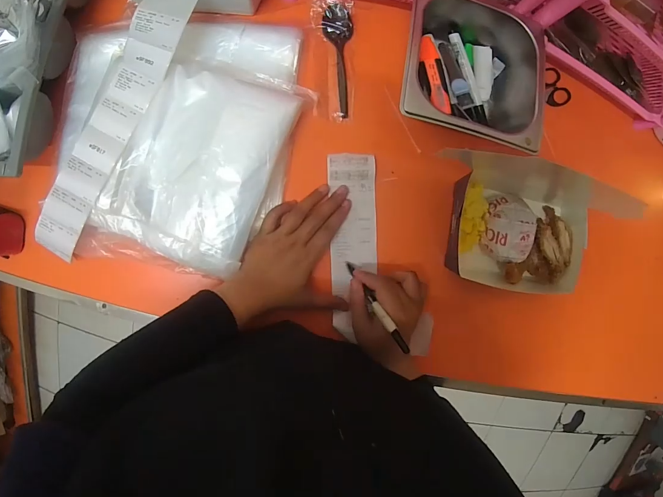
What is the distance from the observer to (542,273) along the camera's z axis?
0.442 meters

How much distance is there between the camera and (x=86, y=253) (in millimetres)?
404

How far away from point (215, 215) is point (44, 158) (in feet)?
0.962

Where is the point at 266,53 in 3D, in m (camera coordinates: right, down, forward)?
(-0.073, -0.236, 0.398)

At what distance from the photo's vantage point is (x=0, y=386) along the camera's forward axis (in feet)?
3.027

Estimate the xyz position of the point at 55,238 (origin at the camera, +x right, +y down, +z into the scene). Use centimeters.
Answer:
(-34.5, -2.3, 37.4)

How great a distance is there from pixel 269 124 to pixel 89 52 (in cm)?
30.1

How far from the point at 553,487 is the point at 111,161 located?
7.609 ft

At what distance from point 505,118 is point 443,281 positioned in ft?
0.745

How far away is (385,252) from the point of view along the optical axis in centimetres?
45.2

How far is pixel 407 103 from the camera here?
1.118 ft

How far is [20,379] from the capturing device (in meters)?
1.102

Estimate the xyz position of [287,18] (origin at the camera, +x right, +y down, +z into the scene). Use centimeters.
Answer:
(-5.0, -29.5, 40.7)

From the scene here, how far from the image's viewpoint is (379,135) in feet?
1.439

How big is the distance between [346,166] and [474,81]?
0.199m

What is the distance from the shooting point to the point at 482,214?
0.432 metres

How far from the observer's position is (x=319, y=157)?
442mm
